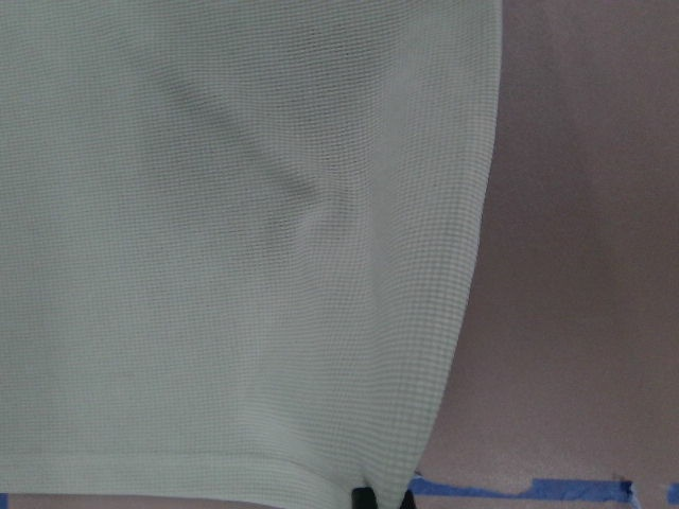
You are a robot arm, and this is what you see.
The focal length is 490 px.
How far does the spot at column 213, row 17 lie from the point of view of this shot? Reply in plain English.

Its depth is about 22.9 cm.

How far does the spot at column 313, row 100 lie from the point of view of this shot? Reply in plain English.

Its depth is about 22.6 cm.

How far does the spot at column 654, row 290 lie from the point of view of this shot? Reply in plain English.

Its depth is about 22.2 cm.

How far does the spot at column 280, row 257 lie from the point of view of this shot? Reply in plain English.

Its depth is about 23.1 cm.

How far does the spot at column 237, row 102 lie from the point of view of this shot? Reply in plain English.

Its depth is about 22.9 cm.

How far does the spot at column 181, row 117 lie from the point of view of this shot? Reply in plain English.

Its depth is about 23.4 cm.

Camera distance of the spot at column 504, row 127? Reply in plain English.

Estimated at 22.6 cm.

